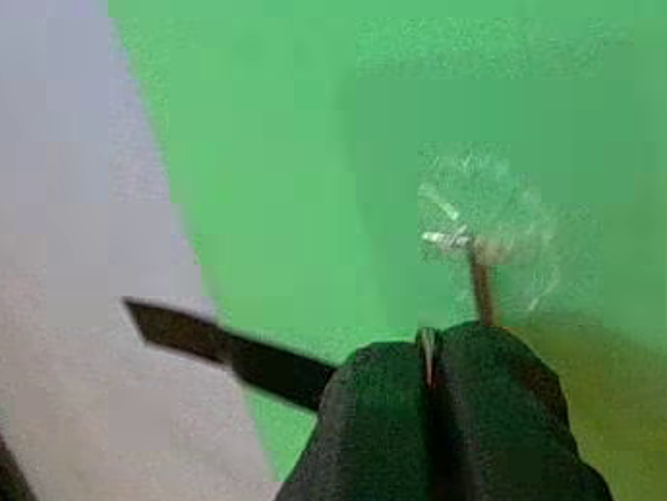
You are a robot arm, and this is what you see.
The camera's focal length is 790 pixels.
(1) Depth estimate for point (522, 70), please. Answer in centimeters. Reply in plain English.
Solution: 9.9 centimeters from the camera.
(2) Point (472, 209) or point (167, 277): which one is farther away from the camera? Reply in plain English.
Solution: Point (167, 277) is further away.
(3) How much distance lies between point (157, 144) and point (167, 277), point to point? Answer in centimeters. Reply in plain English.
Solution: It comes to 4.5 centimeters.
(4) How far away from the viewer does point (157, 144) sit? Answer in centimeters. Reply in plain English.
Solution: Point (157, 144) sits about 18.5 centimeters away.
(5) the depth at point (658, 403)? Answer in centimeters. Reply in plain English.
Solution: It's 10.2 centimeters away.
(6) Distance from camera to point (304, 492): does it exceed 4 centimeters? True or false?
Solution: True.
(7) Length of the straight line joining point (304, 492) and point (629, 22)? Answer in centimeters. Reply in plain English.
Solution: Close to 6.1 centimeters.
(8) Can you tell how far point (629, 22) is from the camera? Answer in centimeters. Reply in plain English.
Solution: The camera is 8.6 centimeters from point (629, 22).
